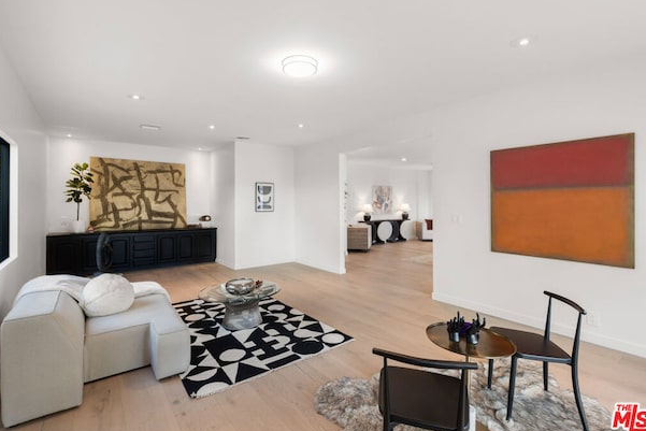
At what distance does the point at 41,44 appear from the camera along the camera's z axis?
2514 millimetres

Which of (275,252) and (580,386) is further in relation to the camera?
(275,252)

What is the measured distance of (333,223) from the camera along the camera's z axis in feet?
20.4

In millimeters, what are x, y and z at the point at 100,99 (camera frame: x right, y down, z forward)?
(-2771, -1447, 3799)

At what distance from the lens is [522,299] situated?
3528 mm

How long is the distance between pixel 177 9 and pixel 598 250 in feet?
13.5

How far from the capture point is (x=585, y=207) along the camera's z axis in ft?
10.0

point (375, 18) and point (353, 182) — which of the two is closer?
point (375, 18)

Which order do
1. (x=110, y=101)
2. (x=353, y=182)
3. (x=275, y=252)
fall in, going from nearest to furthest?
(x=110, y=101) < (x=275, y=252) < (x=353, y=182)

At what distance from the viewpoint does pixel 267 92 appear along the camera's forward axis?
3.63 meters

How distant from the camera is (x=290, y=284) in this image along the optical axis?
531cm

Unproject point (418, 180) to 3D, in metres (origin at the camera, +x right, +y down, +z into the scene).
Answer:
(3.73, -1.39, 12.14)

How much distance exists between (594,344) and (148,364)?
4.13 m

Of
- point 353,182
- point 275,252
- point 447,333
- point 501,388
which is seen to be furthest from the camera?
point 353,182

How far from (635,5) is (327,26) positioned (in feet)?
6.84

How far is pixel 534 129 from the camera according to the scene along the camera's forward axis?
3.38m

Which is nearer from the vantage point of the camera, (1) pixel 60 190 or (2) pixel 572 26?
(2) pixel 572 26

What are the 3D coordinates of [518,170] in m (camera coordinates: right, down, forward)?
(2.19, -0.51, 3.49)

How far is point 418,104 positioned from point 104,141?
6051 mm

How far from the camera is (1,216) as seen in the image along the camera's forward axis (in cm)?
290

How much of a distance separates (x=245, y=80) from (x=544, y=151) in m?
3.25

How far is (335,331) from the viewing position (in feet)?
11.1

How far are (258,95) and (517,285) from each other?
374 cm
